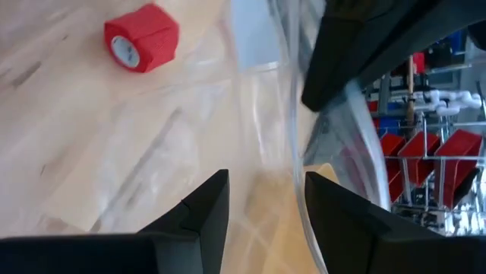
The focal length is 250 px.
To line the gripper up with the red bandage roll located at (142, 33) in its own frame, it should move 10.1 cm left and 6.7 cm up.
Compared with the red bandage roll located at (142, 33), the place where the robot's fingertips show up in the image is lower.
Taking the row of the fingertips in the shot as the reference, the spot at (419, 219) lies below it.
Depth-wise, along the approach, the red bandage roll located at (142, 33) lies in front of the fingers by 13.9 cm.
